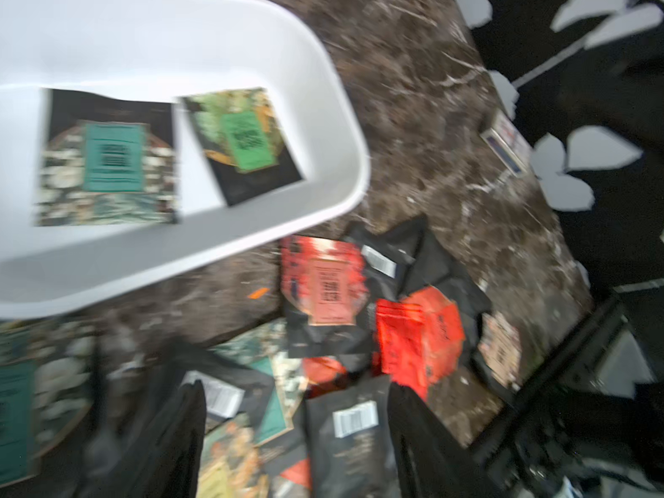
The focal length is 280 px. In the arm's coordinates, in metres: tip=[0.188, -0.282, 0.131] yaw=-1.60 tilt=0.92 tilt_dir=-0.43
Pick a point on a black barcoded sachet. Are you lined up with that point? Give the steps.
Black barcoded sachet: at (348, 430)
Where the gripper would land, going straight down: (229, 374)
Offset right in the picture ≈ 0.092 m
Offset up in the picture ≈ -0.039 m
Picture right, in the arm's axes = (cos(yaw), sin(yaw)) = (cos(-1.60), sin(-1.60)) = (-0.029, -1.000)
Picture up, in the arm's axes = (-sin(yaw), cos(yaw)) = (1.000, -0.029)
Move = offset right × picture right + offset up × picture up = 0.092 × (-0.029, -1.000) + (-0.039) × (1.000, -0.029) = (-0.042, -0.091) m
Goal = tip + move = (0.188, -0.282) + (-0.042, -0.091) = (0.146, -0.373) m
Length of the move = √((-0.042)² + (-0.091)²) = 0.100 m
Lined up (within 0.02 m)? 0.100 ≥ 0.02, so no
